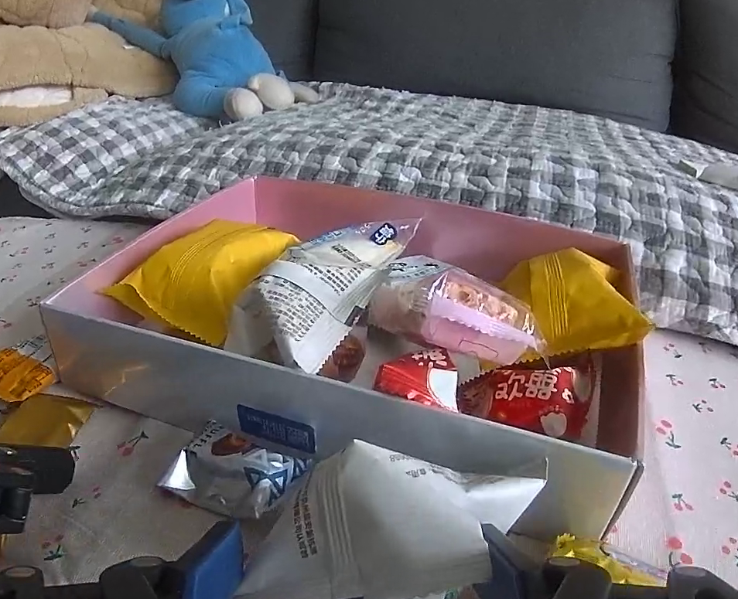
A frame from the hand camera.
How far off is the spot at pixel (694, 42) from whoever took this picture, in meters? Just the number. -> 0.726
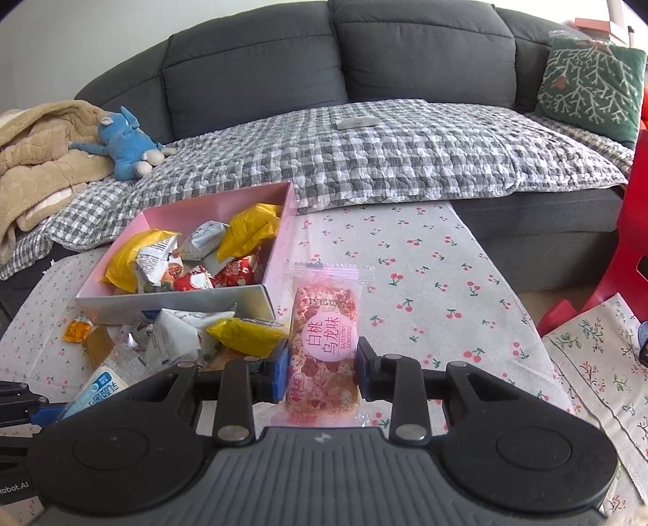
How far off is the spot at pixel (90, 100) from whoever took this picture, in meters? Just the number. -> 0.773
